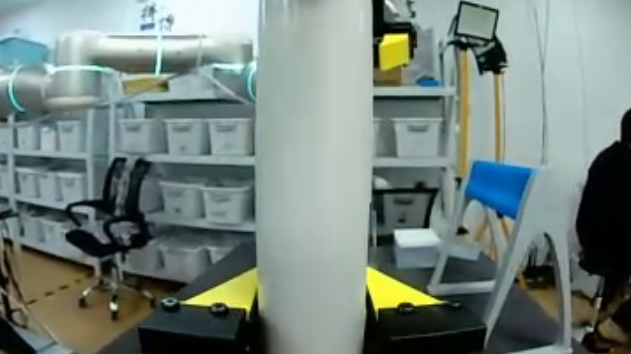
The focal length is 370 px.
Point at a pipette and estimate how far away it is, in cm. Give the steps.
Position in the image: (311, 165)
Endpoints: (255, 204), (370, 202)
Size in the image = √((370 − 255)² + (204 − 202)²) = 115 px
True size ≈ 2.3 cm
Distance from the camera = focal length × true size / size in the image = 370 × 2.3 / 115 = 7.4 cm
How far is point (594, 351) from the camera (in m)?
1.24
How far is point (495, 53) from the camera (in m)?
2.07
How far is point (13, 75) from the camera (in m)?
0.72
